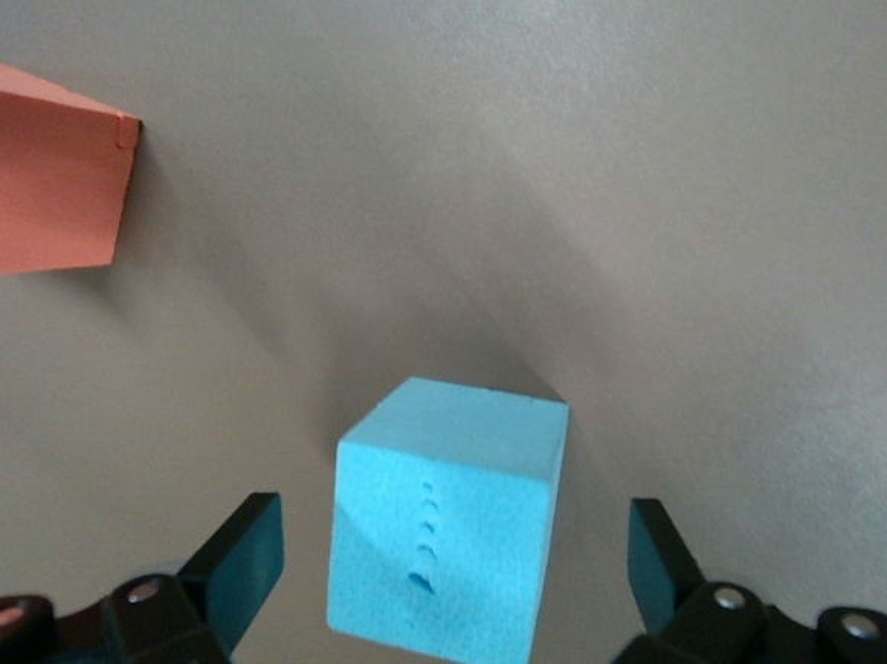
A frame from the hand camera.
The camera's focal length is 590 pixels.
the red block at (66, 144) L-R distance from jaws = Left: 13.2 cm.
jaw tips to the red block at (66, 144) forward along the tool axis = 4.1 cm.
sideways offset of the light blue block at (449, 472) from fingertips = Left: 0.1 cm.
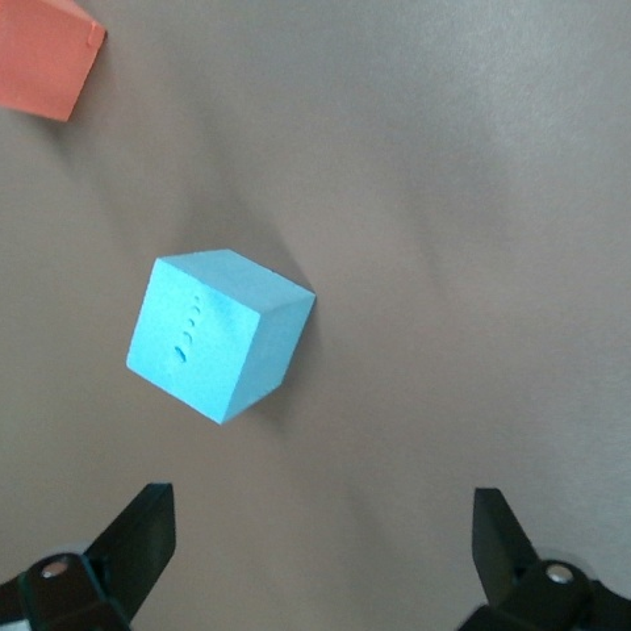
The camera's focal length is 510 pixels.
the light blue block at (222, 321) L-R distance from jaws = Left: 4.9 cm.
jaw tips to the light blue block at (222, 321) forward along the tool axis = 6.8 cm.
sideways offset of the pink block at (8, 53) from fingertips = Left: 16.2 cm.
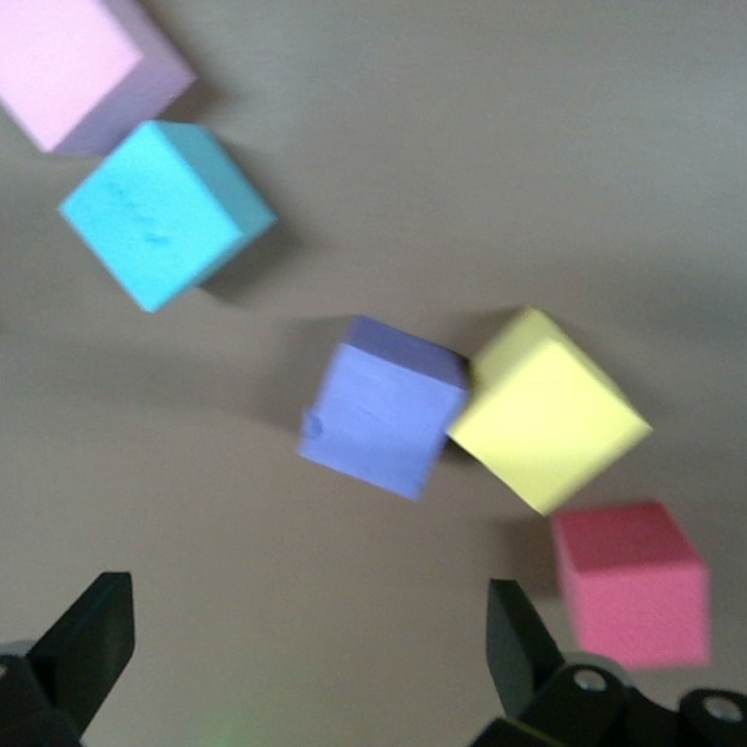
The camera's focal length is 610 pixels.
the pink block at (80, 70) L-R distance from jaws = Left: 9.9 cm.
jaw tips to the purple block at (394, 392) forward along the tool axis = 11.4 cm.
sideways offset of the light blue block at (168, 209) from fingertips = Left: 6.7 cm.
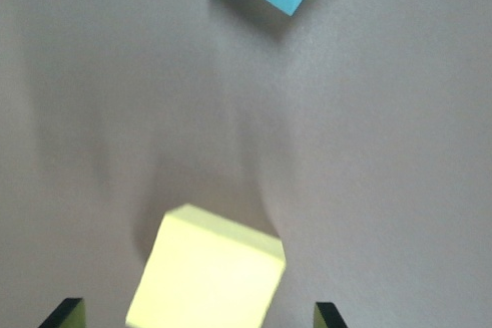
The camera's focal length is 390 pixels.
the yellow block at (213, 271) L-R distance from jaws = Right: 0.5 cm.
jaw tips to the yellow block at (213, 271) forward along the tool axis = 2.9 cm.
